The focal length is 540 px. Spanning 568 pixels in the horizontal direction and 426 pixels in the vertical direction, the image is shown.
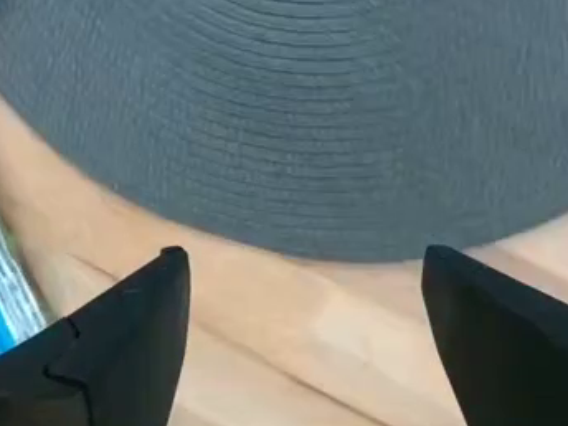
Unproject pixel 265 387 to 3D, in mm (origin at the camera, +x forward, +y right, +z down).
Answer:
(256, -9, 81)

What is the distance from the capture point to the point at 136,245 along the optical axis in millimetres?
246

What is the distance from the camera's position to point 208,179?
232mm

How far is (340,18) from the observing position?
0.676 ft

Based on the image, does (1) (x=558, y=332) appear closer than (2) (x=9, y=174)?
Yes

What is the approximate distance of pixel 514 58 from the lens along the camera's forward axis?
0.657 feet

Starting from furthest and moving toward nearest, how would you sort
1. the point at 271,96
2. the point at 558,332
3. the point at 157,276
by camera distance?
the point at 271,96 > the point at 157,276 > the point at 558,332

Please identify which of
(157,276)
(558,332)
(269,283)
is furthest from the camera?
(269,283)

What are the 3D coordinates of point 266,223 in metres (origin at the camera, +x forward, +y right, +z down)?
(0.233, -0.008, 0.004)

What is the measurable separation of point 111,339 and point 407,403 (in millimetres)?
205

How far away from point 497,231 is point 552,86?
0.195ft

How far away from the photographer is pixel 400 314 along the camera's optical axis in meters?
0.23

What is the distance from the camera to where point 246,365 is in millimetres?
254

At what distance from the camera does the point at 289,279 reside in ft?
0.79

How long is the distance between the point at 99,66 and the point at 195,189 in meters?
0.07

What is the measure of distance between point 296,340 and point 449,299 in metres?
0.16

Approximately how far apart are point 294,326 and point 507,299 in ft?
0.56

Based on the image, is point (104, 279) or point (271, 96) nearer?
point (271, 96)

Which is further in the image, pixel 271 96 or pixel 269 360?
pixel 269 360

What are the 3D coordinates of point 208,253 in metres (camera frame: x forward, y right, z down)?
(0.242, -0.034, 0.018)

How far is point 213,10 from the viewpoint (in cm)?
21.3

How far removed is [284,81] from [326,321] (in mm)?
106

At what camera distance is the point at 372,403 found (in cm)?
24.9
